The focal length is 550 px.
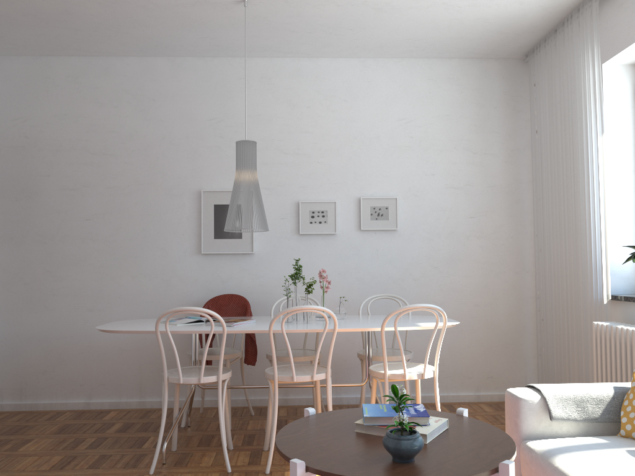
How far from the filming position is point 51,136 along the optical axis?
4541 millimetres

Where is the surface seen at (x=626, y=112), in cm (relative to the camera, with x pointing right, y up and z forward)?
(203, 89, 361)

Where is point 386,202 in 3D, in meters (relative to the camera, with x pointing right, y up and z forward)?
(0.57, 0.37, 4.59)

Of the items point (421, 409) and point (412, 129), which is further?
point (412, 129)

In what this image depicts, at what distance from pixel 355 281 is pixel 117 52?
2716mm

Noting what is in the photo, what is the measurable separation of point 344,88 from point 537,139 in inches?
64.1

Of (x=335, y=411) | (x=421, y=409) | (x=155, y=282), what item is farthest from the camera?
(x=155, y=282)

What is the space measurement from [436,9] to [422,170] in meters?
1.31

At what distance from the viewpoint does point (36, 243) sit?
14.8 feet

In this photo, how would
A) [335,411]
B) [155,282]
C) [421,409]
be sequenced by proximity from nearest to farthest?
1. [421,409]
2. [335,411]
3. [155,282]

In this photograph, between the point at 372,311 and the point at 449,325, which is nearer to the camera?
the point at 449,325

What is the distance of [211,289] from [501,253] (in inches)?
96.9

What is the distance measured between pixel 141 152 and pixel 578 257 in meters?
3.46

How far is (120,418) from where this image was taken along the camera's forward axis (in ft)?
13.7

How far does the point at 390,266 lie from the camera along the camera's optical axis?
4612mm

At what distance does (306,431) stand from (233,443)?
2.24 m

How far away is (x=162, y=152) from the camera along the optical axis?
4.57m

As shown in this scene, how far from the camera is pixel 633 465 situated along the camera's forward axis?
180 cm

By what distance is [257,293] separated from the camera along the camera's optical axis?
4559 millimetres

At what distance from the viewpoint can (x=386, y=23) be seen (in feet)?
13.2

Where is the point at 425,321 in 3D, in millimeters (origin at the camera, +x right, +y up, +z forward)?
(696, -478, 3559)

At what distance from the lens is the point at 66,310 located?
449 cm
